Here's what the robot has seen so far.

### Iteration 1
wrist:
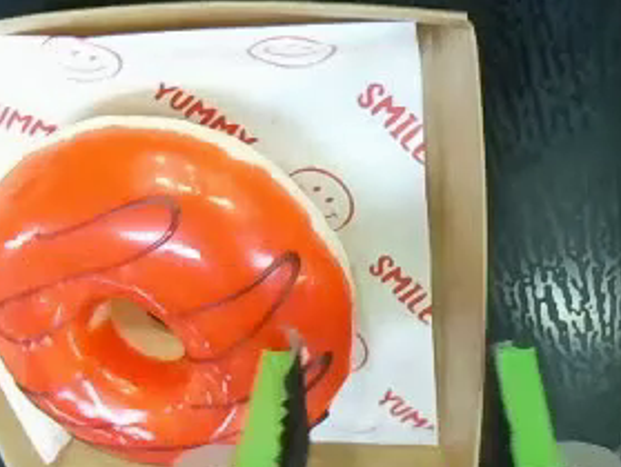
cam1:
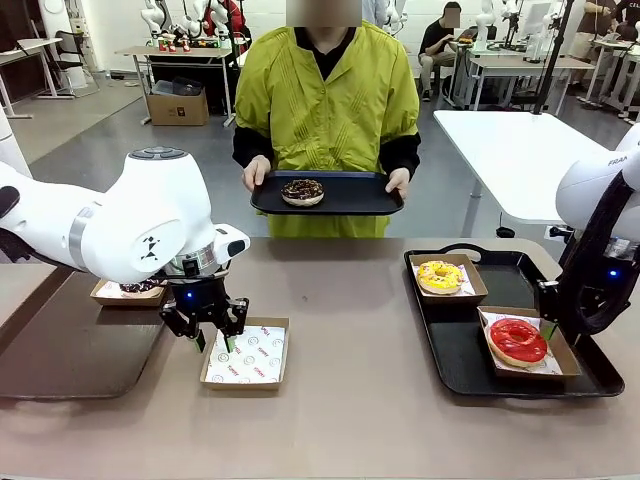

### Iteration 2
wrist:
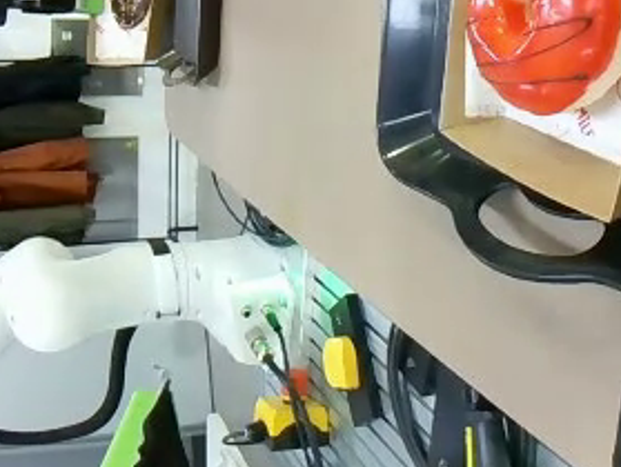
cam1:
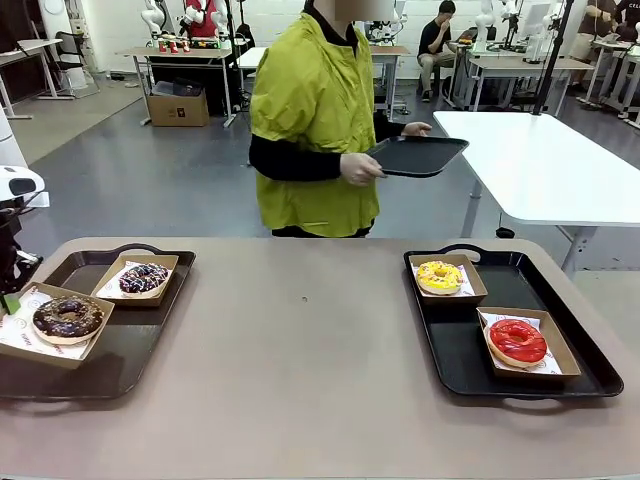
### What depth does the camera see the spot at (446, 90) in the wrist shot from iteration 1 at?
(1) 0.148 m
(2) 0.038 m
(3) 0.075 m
(1) 0.148 m

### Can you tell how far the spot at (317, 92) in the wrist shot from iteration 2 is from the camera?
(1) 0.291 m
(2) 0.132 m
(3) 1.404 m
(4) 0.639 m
(4) 0.639 m

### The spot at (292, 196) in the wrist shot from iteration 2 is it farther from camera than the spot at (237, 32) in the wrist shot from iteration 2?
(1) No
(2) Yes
(1) No

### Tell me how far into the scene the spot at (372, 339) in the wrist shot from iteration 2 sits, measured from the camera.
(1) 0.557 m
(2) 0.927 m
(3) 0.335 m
(2) 0.927 m

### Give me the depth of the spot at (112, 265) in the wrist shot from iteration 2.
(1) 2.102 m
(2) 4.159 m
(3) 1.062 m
(3) 1.062 m

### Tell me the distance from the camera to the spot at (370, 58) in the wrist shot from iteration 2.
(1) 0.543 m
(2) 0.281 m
(1) 0.543 m

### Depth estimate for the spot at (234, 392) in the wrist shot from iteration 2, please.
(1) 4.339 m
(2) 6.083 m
(1) 4.339 m

